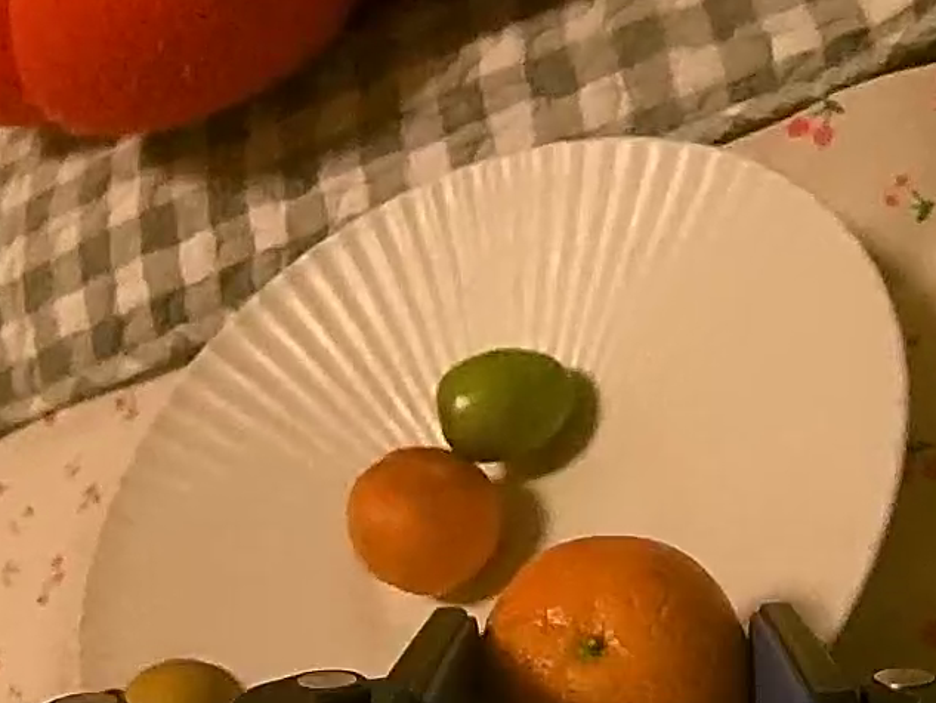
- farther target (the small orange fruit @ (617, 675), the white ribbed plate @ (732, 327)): the white ribbed plate
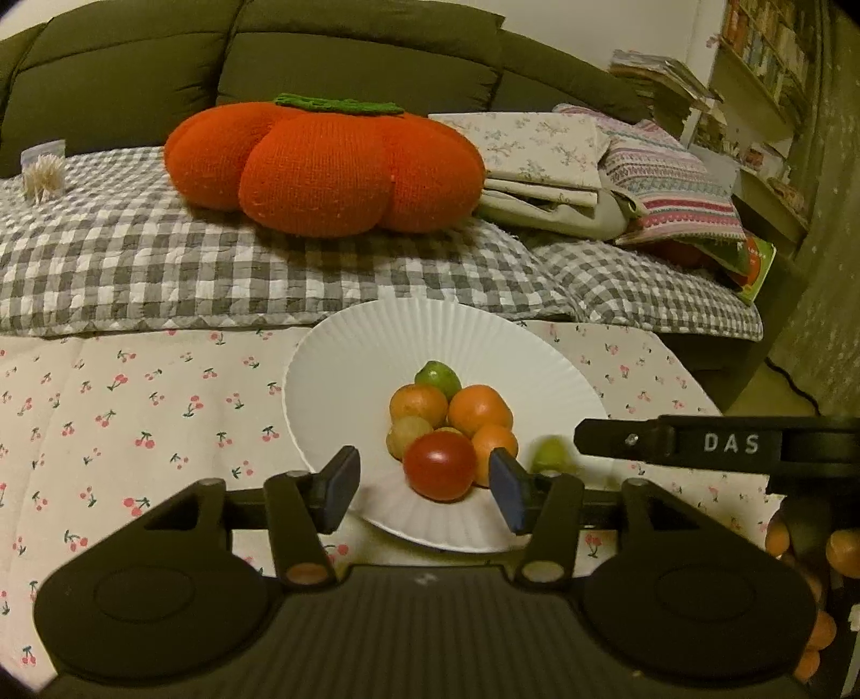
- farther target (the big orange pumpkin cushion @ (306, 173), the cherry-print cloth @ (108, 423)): the big orange pumpkin cushion
